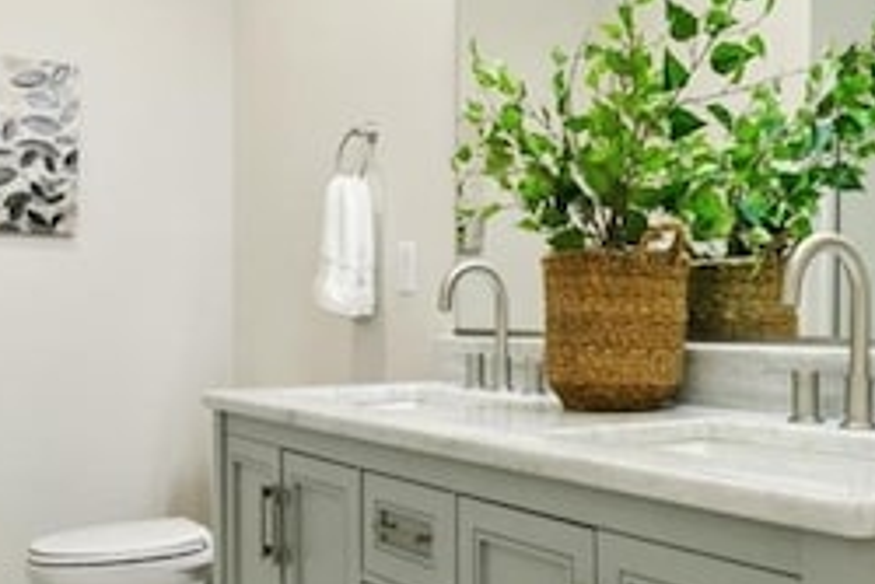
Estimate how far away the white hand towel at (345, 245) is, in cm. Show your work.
Edge pixels: (346, 173), (345, 318)
Physical size ≈ 34.8 cm
Size in pixels = √((346 − 345)² + (318 − 173)²) = 145 px
Focal length ≈ 1120 px
Distance from the camera = focal length × physical size ÷ size in pixels = 1120 × 34.8 ÷ 145 = 268.8 cm
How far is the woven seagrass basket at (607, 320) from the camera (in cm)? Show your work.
Edge pixels: (615, 250), (615, 413)
Physical size ≈ 24.9 cm
Size in pixels = 413 − 250 = 163 px
Distance from the camera = focal length × physical size ÷ size in pixels = 1120 × 24.9 ÷ 163 = 171.1 cm
